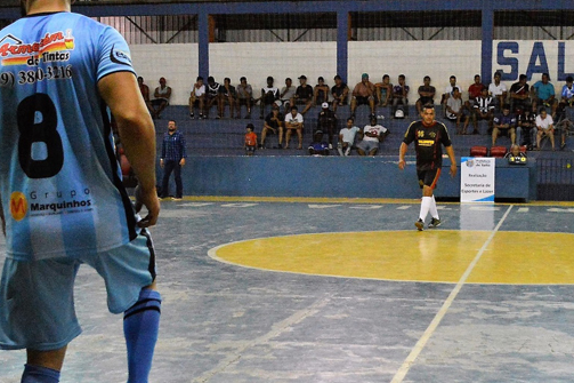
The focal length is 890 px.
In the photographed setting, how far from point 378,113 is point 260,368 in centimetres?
2488

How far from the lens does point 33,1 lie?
3.64 m

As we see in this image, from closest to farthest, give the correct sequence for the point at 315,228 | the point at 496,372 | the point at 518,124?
the point at 496,372, the point at 315,228, the point at 518,124

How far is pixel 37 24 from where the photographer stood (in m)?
3.50

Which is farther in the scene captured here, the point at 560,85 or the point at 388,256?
the point at 560,85

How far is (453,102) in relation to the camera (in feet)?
96.9

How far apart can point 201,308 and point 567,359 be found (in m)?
3.37

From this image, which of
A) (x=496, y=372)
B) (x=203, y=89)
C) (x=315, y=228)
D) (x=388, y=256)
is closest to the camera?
(x=496, y=372)

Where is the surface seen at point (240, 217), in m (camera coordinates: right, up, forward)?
(-0.96, -0.54, 18.43)

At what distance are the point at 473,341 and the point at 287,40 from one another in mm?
28228

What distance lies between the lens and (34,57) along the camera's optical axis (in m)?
3.45

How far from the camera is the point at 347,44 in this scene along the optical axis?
32.3 metres

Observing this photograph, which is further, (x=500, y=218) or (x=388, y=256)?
(x=500, y=218)

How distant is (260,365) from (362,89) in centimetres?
2535

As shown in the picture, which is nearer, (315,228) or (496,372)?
(496,372)

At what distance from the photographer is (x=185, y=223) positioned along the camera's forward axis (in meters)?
16.9

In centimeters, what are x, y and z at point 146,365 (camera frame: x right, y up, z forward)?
(-62, -77, 394)

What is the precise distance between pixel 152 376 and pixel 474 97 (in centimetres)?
2542

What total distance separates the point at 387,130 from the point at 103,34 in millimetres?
24970

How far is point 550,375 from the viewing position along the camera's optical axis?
5.42 meters

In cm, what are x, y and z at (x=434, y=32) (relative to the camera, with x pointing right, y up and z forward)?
(542, 583, 3284)

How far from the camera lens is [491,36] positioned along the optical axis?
31239 millimetres

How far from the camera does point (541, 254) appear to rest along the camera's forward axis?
11.8 metres
